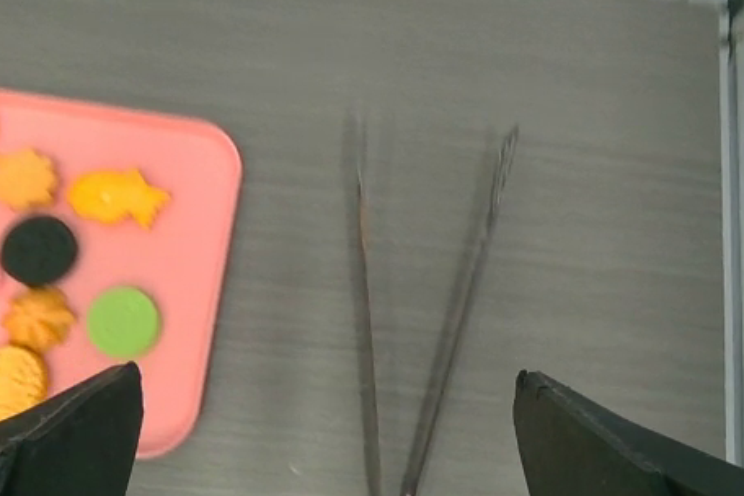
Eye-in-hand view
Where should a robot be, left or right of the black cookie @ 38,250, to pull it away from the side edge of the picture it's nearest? right
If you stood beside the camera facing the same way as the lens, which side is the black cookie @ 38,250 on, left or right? left
